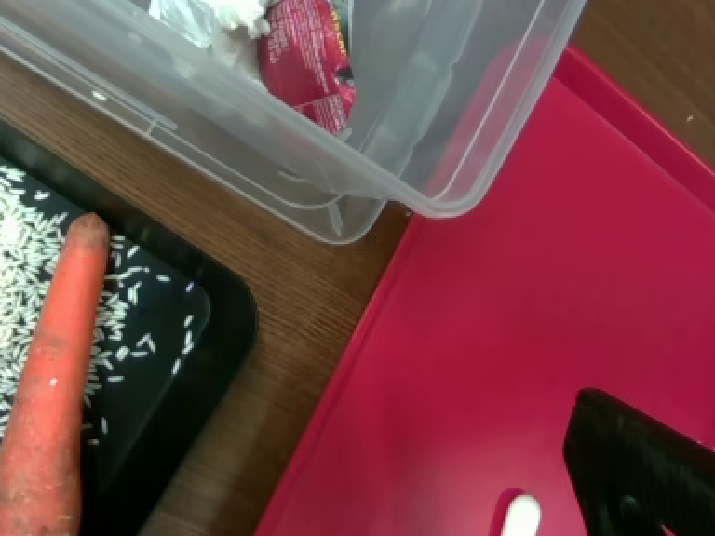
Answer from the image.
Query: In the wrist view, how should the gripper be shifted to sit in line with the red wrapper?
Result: Right by 1.1 centimeters, up by 1.7 centimeters
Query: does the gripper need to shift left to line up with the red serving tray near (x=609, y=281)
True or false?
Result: False
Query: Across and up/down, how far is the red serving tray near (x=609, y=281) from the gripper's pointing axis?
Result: Right by 20.4 centimeters, down by 13.2 centimeters
